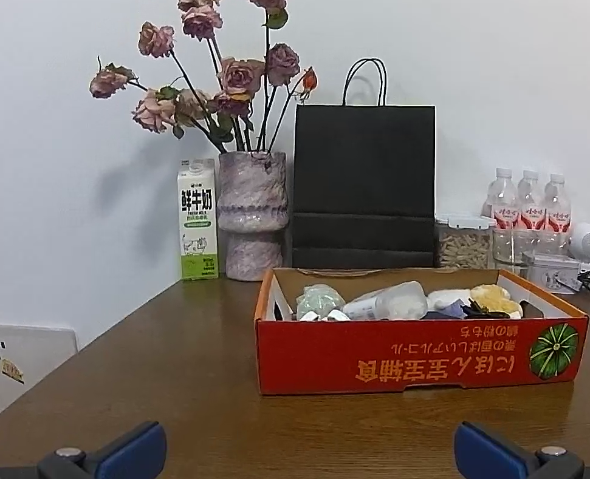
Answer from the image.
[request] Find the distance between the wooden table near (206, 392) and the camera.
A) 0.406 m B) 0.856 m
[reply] A
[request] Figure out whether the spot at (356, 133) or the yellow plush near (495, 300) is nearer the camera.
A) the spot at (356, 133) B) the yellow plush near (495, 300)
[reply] B
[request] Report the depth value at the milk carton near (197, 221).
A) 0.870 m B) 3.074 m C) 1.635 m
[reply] A
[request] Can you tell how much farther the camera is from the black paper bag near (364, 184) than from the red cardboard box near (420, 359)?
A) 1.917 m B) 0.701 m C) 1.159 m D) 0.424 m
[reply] D
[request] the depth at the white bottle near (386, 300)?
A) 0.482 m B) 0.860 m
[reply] A
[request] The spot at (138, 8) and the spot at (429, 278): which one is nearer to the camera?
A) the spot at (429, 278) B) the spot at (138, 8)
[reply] A
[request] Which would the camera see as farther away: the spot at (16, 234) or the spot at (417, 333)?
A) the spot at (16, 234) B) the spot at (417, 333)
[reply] A
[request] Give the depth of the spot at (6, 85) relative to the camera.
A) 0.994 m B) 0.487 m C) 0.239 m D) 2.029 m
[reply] A
